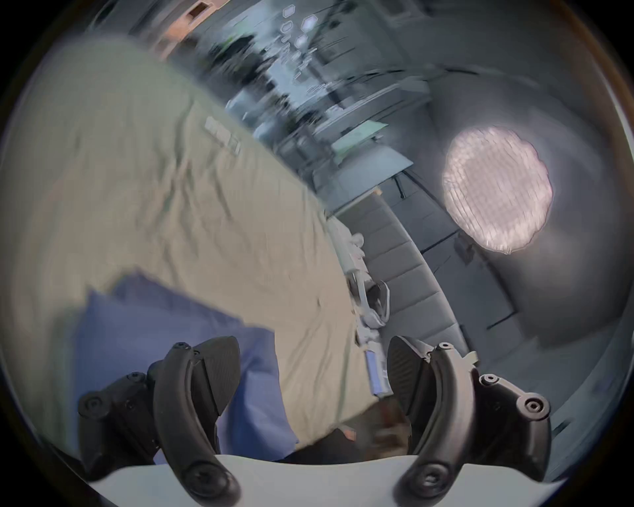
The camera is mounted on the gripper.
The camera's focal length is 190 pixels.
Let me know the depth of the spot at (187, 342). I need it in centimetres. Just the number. 12.1
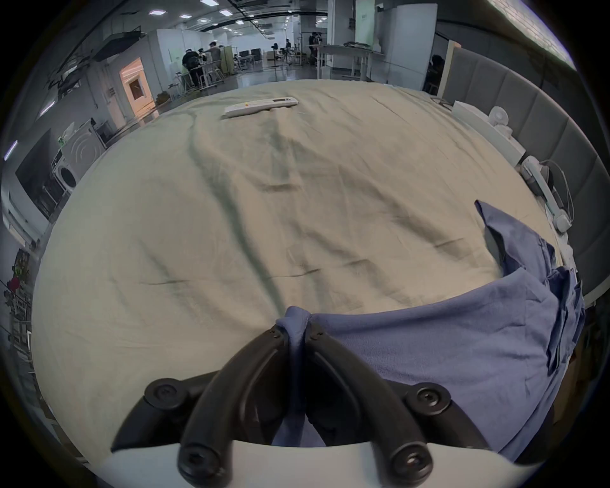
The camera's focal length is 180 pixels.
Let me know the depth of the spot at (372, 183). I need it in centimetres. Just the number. 16.3
